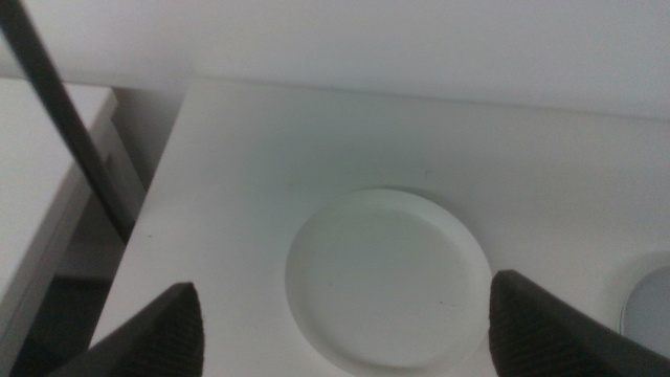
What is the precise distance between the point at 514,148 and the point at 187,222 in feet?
1.197

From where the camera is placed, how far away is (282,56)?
552 millimetres

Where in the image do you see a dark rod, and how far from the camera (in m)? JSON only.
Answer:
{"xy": [58, 116], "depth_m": 0.336}

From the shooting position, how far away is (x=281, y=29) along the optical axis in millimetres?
523

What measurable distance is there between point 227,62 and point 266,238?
0.238m

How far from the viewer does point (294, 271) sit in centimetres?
42.6

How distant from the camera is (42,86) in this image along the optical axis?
12.22 inches

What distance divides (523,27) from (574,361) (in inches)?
18.99

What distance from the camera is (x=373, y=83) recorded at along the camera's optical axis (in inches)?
22.58

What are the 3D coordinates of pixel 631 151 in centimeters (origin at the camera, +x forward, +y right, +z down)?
(54.7, 33.5, -4.5)

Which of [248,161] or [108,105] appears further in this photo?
[108,105]

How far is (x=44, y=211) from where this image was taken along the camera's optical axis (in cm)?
45.7

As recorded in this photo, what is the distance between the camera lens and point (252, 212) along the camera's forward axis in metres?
0.473

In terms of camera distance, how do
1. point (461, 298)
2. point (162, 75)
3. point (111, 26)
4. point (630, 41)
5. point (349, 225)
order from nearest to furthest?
1. point (461, 298)
2. point (349, 225)
3. point (630, 41)
4. point (111, 26)
5. point (162, 75)

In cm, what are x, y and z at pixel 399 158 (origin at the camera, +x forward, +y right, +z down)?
(52.3, 6.6, -3.6)

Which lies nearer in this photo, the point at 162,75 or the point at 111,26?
the point at 111,26

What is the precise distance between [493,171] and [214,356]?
0.339 m

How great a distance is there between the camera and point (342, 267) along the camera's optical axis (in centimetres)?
43.7
